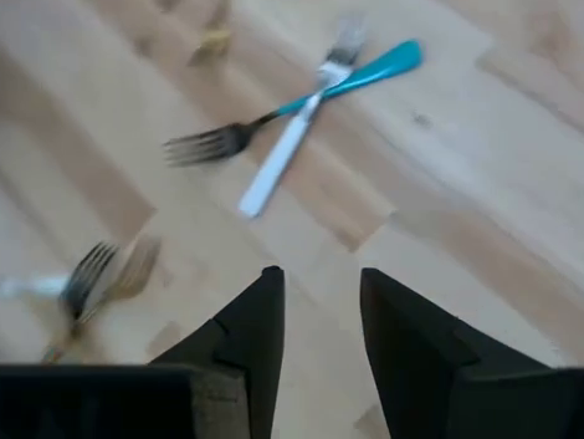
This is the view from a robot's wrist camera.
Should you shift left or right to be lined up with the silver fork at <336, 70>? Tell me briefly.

I'm going with right.

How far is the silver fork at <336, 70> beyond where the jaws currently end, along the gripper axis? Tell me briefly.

Estimated 22.7 cm.

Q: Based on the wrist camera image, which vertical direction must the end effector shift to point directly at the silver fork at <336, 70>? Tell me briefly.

Move the hand up.

